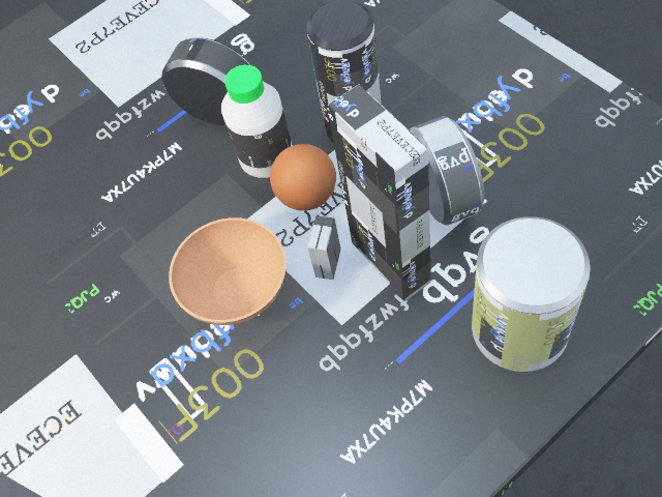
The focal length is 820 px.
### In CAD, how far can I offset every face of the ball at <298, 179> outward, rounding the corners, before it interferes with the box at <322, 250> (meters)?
approx. 0.027 meters

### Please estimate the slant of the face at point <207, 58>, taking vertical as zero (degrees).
approx. 76°

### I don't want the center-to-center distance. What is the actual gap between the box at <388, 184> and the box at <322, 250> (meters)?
approx. 0.011 meters

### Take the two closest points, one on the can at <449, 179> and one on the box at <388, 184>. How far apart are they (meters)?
approx. 0.033 meters

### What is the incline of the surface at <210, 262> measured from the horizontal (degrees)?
approx. 45°

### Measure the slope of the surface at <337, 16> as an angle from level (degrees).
approx. 0°

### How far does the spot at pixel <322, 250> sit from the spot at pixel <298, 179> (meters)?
approx. 0.070 meters

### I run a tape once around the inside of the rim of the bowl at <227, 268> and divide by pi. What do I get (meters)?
approx. 0.090 meters

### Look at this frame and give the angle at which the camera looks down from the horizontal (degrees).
approx. 59°

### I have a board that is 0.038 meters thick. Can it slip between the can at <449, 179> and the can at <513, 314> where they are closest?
yes

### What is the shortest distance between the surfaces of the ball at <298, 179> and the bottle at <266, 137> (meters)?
approx. 0.009 meters

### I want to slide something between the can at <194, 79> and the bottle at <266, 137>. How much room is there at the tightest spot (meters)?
approx. 0.003 meters

